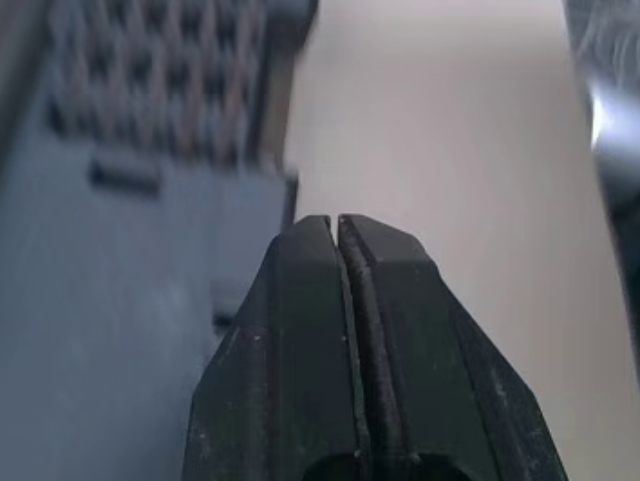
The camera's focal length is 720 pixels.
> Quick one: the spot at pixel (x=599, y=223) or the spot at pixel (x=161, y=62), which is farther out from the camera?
the spot at pixel (x=599, y=223)
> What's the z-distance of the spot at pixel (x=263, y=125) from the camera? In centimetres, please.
16.2 centimetres
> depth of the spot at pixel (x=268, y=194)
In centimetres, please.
15.1 centimetres
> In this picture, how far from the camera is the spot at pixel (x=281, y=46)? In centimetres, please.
17.6 centimetres
